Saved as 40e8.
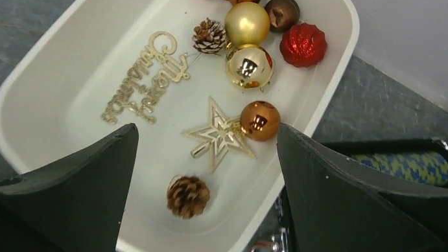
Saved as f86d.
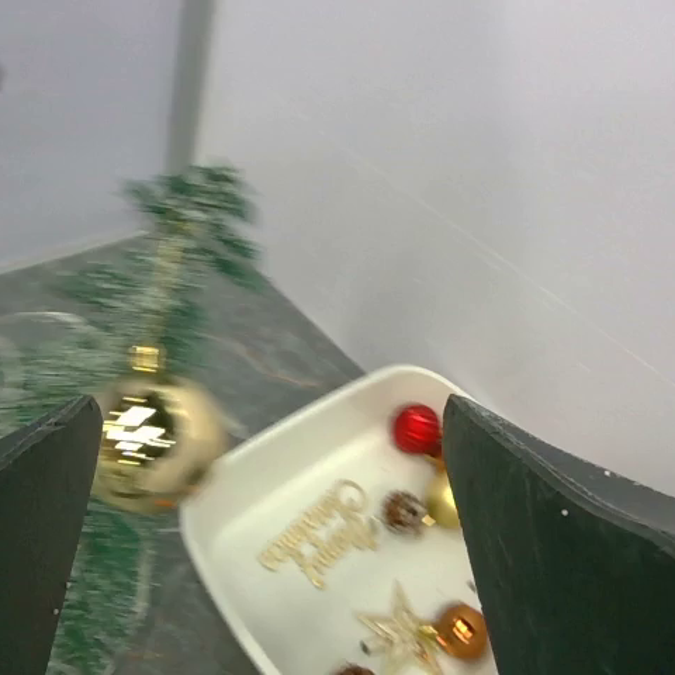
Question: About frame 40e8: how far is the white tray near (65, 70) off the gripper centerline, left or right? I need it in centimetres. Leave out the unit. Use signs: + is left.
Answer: 16.3

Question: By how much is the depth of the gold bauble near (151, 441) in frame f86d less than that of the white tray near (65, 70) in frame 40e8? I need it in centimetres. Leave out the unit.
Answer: 9.2

